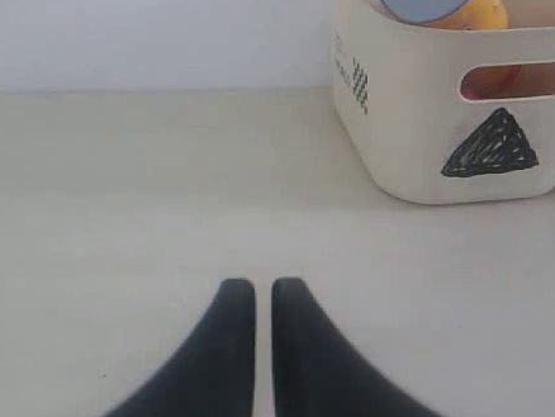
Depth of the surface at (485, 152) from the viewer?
Roughly 446 millimeters

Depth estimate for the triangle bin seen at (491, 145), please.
Roughly 442 millimeters

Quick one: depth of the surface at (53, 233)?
Roughly 444 millimeters

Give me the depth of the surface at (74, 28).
Roughly 603 millimeters

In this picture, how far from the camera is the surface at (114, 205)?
Roughly 474 millimeters

